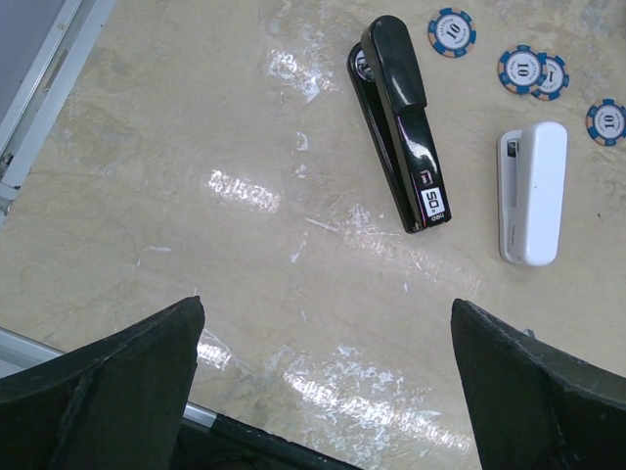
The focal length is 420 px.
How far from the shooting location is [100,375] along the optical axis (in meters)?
0.088

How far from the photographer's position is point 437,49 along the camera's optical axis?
32.9cm

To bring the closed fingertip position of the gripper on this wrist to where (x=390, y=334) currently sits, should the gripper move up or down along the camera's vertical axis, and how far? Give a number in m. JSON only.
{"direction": "down", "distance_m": 0.052}

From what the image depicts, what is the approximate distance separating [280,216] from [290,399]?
0.140m

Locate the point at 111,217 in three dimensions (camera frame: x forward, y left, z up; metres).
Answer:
(0.319, 0.146, 0.012)

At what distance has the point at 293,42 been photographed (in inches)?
12.86

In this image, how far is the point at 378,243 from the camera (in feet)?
1.071

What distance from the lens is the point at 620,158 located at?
33.6 centimetres

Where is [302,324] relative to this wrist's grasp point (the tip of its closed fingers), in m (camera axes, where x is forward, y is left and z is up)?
(0.175, 0.013, -0.043)

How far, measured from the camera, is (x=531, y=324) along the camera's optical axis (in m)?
0.331

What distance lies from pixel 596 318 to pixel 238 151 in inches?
12.77

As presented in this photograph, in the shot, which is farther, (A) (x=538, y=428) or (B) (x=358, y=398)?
(B) (x=358, y=398)

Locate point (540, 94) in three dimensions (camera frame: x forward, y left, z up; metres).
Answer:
(0.332, -0.188, 0.116)

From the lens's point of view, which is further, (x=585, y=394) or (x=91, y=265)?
(x=91, y=265)

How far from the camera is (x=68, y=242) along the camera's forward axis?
0.317 meters

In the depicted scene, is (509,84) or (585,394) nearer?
(585,394)

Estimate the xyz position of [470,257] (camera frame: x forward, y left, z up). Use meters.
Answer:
(0.329, -0.128, -0.018)

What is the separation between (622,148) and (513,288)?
0.156 metres

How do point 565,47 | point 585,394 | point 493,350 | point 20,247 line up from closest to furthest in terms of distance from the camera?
1. point 585,394
2. point 493,350
3. point 20,247
4. point 565,47

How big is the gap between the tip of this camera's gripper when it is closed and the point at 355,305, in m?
0.181

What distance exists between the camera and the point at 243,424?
0.320 m

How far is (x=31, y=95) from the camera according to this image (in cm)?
33.5

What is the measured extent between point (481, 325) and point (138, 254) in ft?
0.886

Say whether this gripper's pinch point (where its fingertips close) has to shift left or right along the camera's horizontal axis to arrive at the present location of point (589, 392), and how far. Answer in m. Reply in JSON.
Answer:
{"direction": "right", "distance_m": 0.041}

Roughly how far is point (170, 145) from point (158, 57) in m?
0.066

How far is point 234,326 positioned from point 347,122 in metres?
0.178

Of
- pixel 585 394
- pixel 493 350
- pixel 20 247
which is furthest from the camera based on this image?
pixel 20 247
